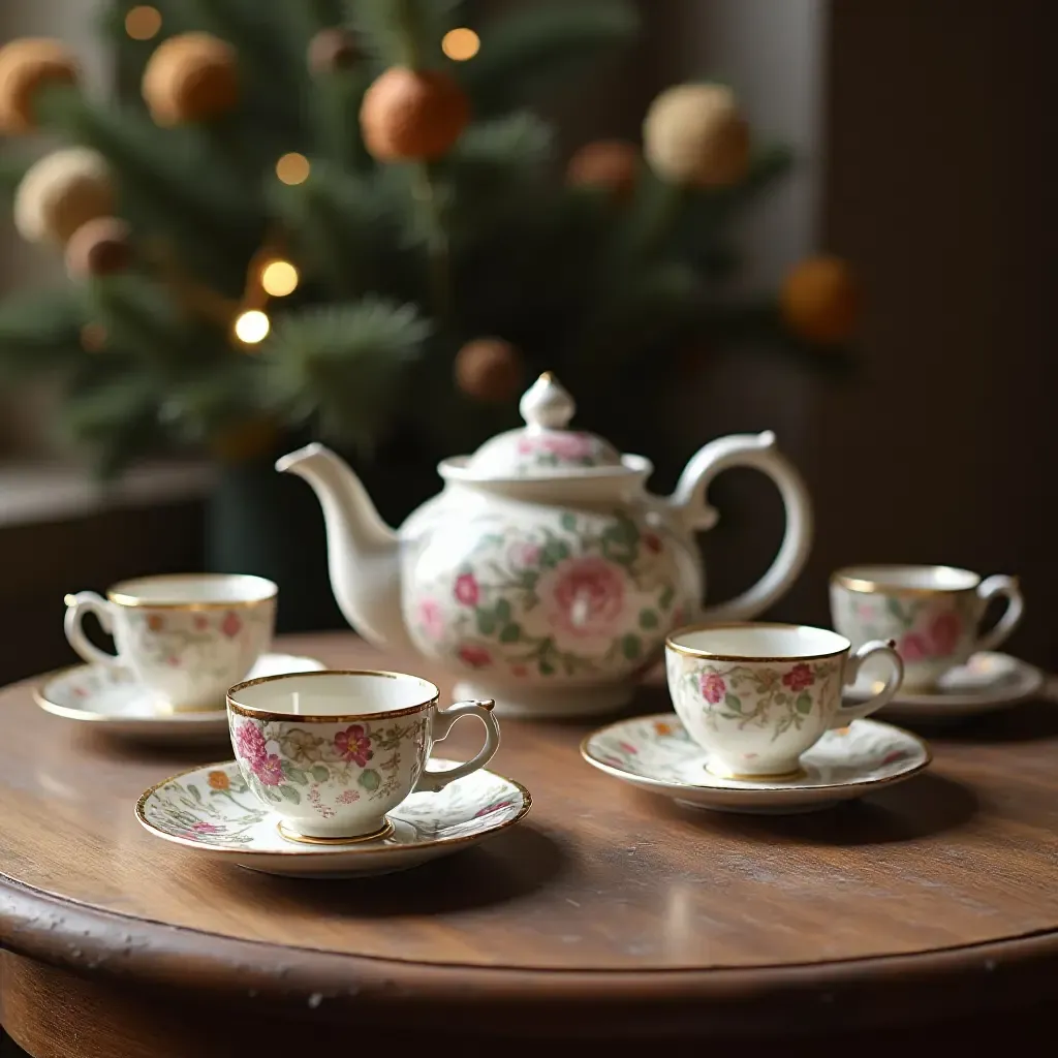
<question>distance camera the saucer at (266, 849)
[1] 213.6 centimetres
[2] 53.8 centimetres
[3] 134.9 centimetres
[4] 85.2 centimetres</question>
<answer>4</answer>
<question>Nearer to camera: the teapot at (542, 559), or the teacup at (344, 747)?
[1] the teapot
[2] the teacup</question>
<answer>2</answer>
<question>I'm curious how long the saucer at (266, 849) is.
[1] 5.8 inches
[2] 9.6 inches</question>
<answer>1</answer>
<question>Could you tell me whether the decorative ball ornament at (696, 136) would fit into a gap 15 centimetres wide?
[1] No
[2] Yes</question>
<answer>2</answer>
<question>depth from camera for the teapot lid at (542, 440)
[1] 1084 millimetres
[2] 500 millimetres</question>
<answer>1</answer>
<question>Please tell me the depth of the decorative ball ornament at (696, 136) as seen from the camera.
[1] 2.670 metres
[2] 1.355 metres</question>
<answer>2</answer>
